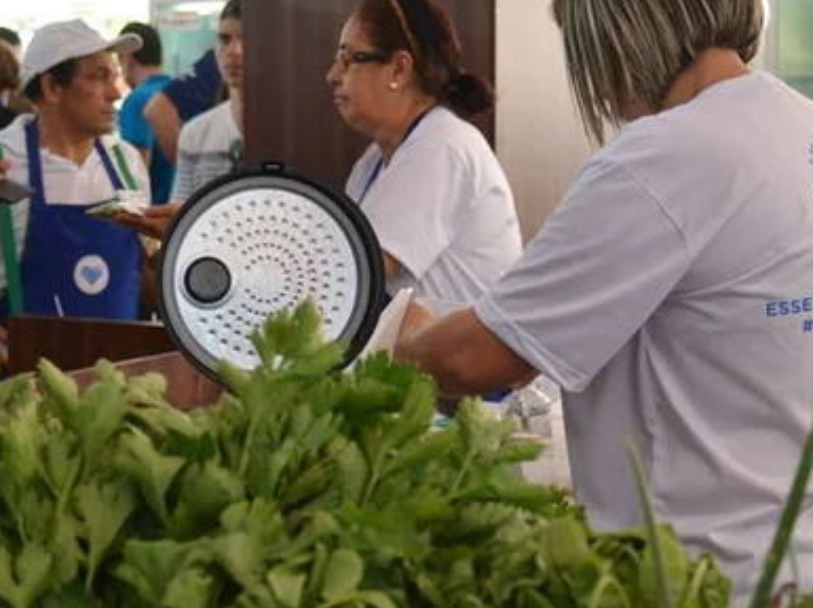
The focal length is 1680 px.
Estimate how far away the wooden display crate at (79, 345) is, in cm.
273.2
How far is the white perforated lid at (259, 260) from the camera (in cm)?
147.6
